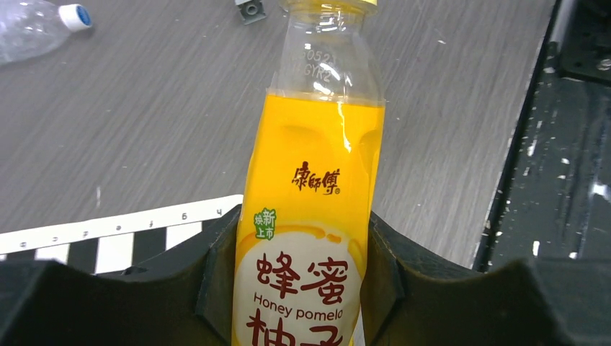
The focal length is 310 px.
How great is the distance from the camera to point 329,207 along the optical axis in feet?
0.292

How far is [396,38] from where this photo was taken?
0.360m

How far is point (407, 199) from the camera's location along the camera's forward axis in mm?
292

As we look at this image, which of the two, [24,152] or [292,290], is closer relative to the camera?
[292,290]

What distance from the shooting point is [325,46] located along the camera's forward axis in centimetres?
9.1

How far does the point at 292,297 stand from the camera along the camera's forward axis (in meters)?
0.093

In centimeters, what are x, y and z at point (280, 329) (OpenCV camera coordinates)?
(-0.8, 4.8, 9.5)

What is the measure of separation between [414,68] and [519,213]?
180 mm

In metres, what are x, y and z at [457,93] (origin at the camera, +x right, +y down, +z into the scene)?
(0.158, -0.084, 0.323)

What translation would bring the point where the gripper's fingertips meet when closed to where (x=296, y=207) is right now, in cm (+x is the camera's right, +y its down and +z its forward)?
(0.1, -0.9, -6.0)

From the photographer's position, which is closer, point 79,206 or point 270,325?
point 270,325

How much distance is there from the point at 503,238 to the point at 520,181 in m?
0.058

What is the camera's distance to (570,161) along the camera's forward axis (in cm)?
28.0

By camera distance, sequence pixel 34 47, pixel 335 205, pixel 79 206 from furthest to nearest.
1. pixel 34 47
2. pixel 79 206
3. pixel 335 205

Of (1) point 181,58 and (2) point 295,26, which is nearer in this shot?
(2) point 295,26

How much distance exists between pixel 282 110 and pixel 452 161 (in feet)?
0.839

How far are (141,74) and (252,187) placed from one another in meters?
0.383

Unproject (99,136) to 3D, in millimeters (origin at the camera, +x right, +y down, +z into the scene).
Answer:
(-249, -45, 372)

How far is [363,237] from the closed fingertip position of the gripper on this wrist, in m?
0.057

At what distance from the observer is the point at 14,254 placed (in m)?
0.330

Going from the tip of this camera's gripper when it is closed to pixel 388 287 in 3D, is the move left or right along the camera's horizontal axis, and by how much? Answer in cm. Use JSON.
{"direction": "right", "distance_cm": 2.6}

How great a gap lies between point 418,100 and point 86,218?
14.89 inches

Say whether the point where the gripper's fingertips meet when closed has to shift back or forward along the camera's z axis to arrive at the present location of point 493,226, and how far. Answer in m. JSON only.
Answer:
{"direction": "forward", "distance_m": 0.123}

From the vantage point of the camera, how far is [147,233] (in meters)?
0.316

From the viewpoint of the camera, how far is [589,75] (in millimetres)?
302

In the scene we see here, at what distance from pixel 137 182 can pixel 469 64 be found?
38.4 cm

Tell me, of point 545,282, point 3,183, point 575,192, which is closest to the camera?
point 545,282
